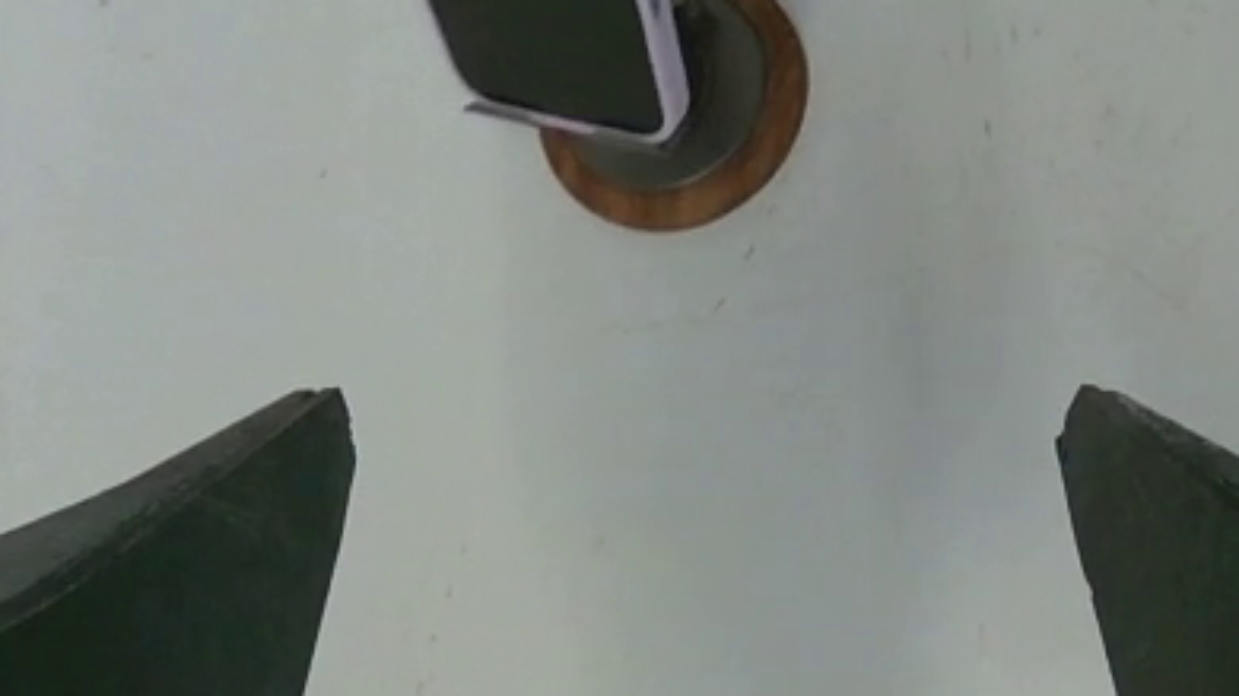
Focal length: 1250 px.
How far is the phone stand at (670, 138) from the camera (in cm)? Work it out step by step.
Physical span ≈ 9.1 cm
Edges: (608, 220), (774, 3)
Span in the image = √((774 − 608)² + (220 − 3)²) = 273 px
Distance from the camera = focal length × physical span ÷ span in the image = 1250 × 9.1 ÷ 273 = 41.7 cm
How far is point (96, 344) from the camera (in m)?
0.471
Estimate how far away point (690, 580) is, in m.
0.383
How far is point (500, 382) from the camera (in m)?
0.417
